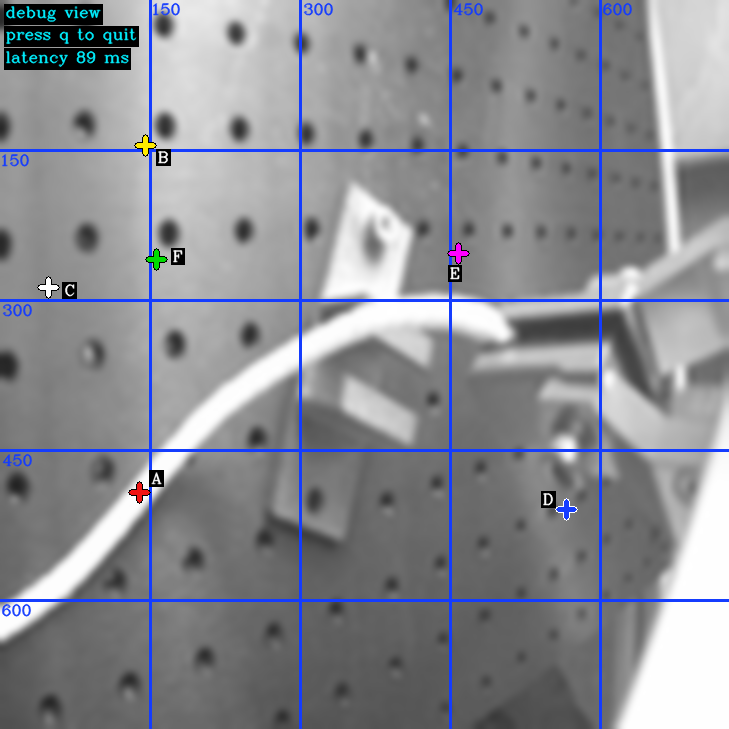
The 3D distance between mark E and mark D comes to 0.118 metres.
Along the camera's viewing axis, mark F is 0.166 metres out.
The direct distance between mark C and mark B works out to 0.042 metres.
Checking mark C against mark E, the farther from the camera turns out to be mark E.
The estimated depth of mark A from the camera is 0.154 metres.
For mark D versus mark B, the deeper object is mark D.
